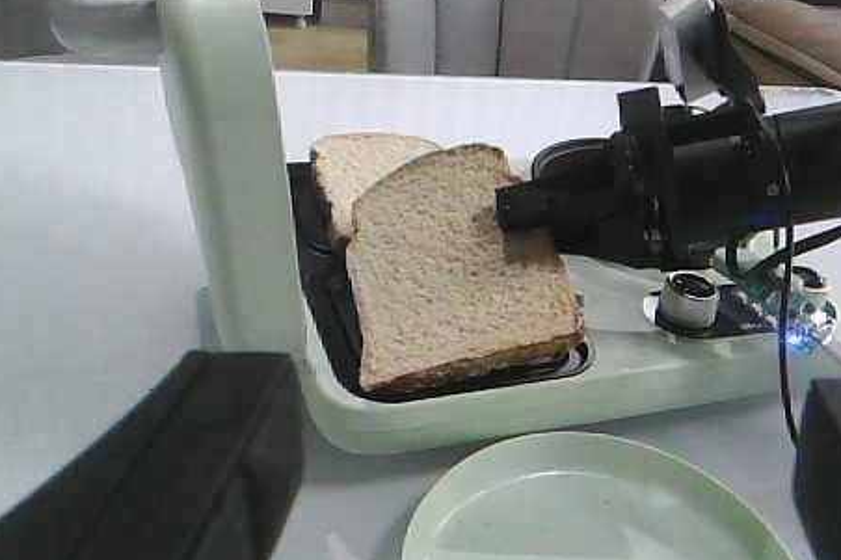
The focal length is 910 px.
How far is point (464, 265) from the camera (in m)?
0.461
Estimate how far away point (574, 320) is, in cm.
43.8
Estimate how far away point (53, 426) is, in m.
0.446
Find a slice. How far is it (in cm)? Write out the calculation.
Pixel: (462, 300)
Endpoints: (353, 290), (550, 238)
Apparent size = sqrt((550 - 353)**2 + (290 - 238)**2) = 204 px
Actual size ~ 10.1 cm
Depth = focal length * actual size / apparent size = 910 * 10.1 / 204 = 45.1 cm
